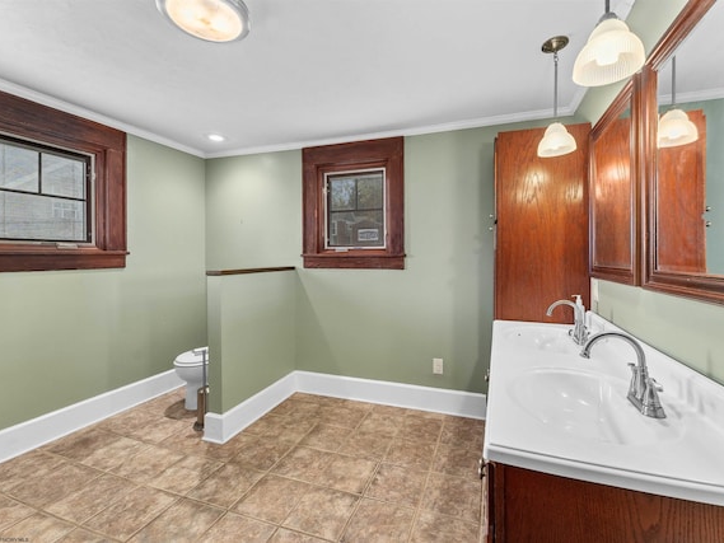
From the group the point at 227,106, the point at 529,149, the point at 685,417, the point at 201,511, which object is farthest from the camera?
the point at 227,106

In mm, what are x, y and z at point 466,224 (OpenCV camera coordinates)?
(828, -371, 2545)

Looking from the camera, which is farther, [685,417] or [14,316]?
[14,316]

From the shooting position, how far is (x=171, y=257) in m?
3.13

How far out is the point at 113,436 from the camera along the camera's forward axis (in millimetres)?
2360

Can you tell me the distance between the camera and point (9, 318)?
217cm

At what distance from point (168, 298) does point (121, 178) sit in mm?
1060

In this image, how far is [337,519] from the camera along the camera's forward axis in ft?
5.19

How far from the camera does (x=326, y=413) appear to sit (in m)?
2.64

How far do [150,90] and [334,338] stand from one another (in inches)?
87.4

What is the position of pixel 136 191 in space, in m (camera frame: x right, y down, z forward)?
(-1.85, -0.66, 2.84)

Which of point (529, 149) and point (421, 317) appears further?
point (421, 317)

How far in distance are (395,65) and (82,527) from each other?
275 centimetres

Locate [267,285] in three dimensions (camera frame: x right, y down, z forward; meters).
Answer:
(-0.76, 0.11, 2.75)

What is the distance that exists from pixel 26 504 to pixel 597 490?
8.28 ft

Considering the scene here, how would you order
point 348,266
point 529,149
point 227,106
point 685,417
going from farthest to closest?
1. point 348,266
2. point 227,106
3. point 529,149
4. point 685,417

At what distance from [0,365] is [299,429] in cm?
186

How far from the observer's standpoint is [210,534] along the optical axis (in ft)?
5.00

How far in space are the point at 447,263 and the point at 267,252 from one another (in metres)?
1.70

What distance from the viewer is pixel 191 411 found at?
2.71 m

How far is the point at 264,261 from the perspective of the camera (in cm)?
323

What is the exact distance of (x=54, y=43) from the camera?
173cm

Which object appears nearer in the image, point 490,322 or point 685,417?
point 685,417
